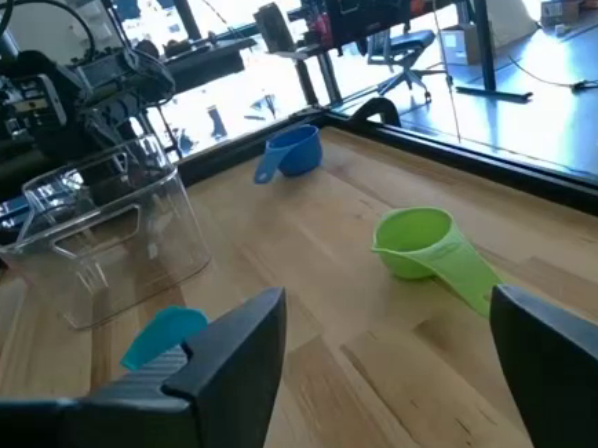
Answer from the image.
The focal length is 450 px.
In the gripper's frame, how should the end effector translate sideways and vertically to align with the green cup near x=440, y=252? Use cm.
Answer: right by 5.4 centimeters, down by 7.6 centimeters
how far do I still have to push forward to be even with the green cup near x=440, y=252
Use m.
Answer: 0.204 meters
